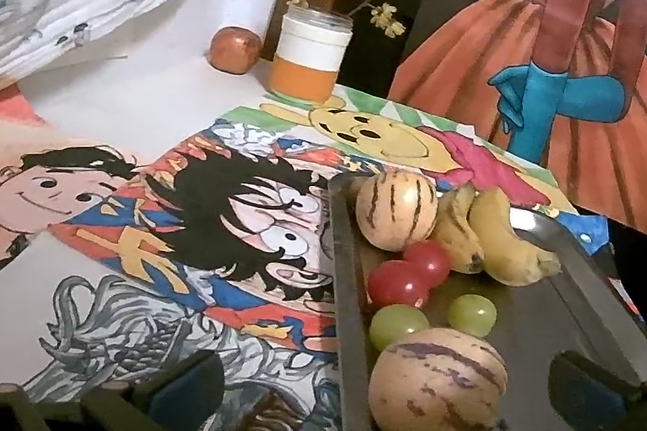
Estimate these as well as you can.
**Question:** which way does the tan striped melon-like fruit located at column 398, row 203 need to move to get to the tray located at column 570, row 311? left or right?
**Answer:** Right.

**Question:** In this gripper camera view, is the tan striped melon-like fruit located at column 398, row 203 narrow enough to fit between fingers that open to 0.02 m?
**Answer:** No.

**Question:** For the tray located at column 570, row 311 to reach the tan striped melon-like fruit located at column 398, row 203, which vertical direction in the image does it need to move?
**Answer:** Up.

